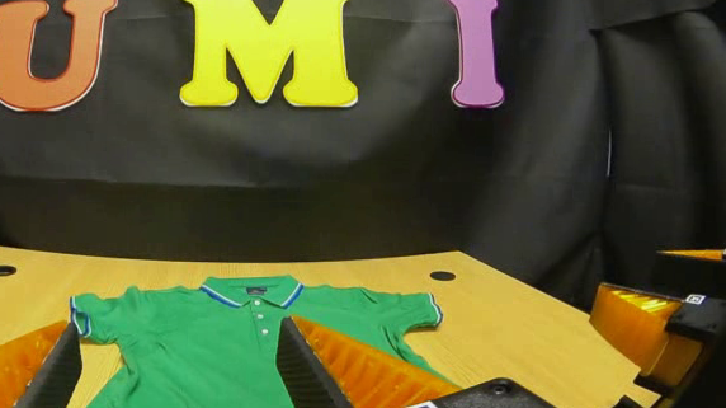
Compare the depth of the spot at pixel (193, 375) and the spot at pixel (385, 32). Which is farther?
the spot at pixel (385, 32)
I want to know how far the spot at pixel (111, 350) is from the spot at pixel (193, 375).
0.110 meters
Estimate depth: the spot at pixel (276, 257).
0.768 meters
